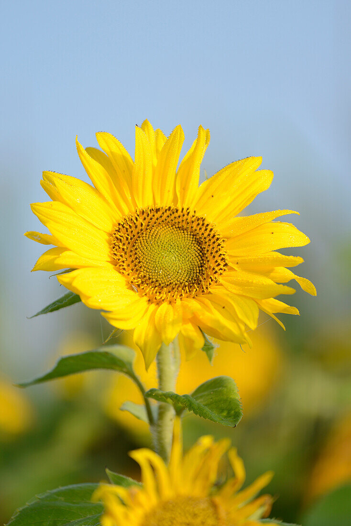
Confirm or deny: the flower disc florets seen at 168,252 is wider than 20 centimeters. No.
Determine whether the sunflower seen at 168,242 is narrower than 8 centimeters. No.
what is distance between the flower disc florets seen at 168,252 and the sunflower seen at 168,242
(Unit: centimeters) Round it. 1 centimeter.
